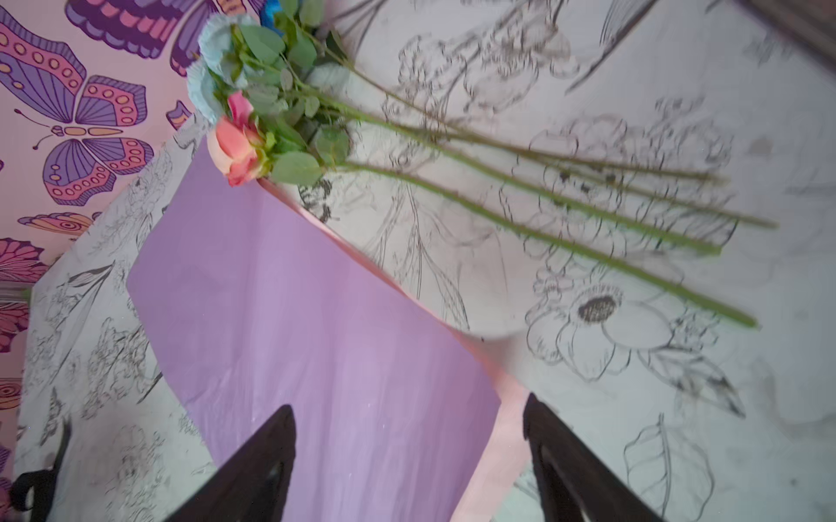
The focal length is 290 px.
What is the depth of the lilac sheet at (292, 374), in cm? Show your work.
Actual size ≈ 23.5 cm
Edges: (230, 455), (370, 273)
Apparent size = √((370 - 230)² + (455 - 273)²) = 230 px
Depth = focal length × actual size / apparent size = 290 × 23.5 / 230 = 29.6 cm
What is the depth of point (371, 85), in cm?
32.5
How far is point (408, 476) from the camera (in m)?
0.228
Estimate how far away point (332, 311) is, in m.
0.289
